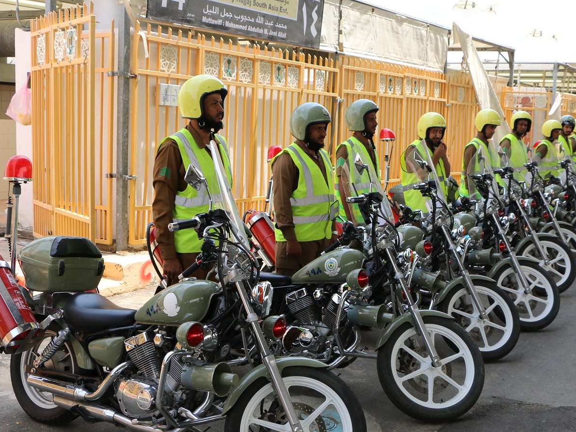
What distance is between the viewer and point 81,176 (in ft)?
26.2

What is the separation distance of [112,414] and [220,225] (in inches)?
43.2

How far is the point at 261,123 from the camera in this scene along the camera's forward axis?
8.98m

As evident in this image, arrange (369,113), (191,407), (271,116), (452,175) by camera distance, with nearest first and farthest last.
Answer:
(191,407) → (369,113) → (271,116) → (452,175)

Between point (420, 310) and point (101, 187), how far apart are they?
4565 mm

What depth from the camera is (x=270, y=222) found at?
5.77 meters

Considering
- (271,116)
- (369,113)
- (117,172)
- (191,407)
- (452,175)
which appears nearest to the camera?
(191,407)

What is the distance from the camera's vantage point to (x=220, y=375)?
3.41 metres

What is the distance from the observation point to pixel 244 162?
8899mm

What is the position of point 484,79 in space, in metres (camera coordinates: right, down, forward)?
(3.95, -2.74, 14.27)

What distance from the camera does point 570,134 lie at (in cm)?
1142

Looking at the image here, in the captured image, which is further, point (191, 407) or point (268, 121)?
point (268, 121)

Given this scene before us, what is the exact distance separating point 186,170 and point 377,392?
6.48 ft

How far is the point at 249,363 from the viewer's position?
3686 millimetres

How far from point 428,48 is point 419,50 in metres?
0.35

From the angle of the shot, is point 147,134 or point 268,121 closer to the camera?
point 147,134

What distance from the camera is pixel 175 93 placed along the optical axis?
789 centimetres

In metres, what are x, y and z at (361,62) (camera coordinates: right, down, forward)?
(1.13, -2.34, 10.95)

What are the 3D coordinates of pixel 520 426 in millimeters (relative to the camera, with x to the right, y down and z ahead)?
(1389, 1261, 4179)

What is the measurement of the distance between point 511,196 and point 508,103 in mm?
10629

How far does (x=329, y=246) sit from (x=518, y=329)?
1613 millimetres

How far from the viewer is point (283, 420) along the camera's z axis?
3353mm

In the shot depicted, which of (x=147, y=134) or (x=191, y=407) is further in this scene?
(x=147, y=134)
